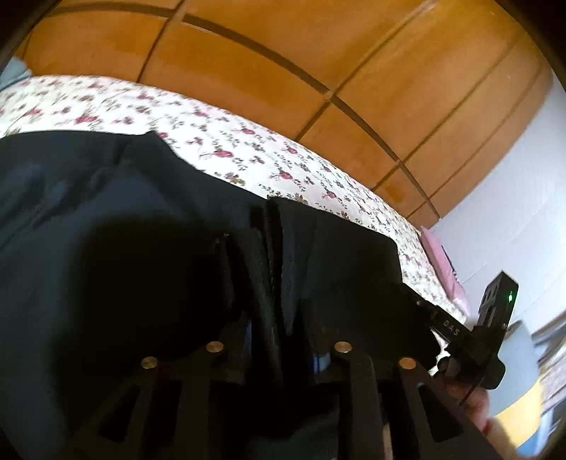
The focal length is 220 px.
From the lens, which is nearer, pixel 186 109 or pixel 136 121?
pixel 136 121

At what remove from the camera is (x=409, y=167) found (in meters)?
0.608

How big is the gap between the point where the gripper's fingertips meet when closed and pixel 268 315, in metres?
0.031

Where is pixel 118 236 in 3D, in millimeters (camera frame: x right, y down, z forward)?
(-99, -6, 109)

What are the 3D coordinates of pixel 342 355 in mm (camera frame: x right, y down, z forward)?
(23, 40, 69)

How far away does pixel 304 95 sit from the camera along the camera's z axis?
0.393 m

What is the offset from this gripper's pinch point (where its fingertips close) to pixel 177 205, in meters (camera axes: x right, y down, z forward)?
(-0.073, -0.064, 0.015)

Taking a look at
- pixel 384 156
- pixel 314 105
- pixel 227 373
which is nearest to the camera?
pixel 227 373

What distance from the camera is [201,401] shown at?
47 millimetres

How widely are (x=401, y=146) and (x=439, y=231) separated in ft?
2.532

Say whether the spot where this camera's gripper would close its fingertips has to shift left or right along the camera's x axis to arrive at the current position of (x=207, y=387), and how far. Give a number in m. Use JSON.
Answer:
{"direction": "left", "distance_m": 0.021}

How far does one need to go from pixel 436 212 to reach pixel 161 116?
118.3cm

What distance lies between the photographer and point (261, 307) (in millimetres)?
101

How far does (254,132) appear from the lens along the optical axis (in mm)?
353

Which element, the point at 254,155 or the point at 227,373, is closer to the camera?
the point at 227,373

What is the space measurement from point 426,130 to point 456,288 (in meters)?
0.553

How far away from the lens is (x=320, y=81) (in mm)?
369

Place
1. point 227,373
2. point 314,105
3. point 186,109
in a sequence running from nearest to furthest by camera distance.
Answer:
point 227,373
point 186,109
point 314,105

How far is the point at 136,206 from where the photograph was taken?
4.95 inches

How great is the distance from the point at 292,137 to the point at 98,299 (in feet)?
1.630

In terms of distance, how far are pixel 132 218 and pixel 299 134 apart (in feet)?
1.491

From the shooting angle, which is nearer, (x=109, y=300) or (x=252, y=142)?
(x=109, y=300)

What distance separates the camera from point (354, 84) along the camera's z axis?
37.8cm

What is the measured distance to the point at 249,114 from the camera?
0.404m

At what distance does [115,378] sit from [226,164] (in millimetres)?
242

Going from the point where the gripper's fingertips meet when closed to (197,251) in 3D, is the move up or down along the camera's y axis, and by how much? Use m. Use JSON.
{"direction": "up", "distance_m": 0.031}

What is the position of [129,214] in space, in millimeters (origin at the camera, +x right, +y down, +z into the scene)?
(-98, -20, 120)
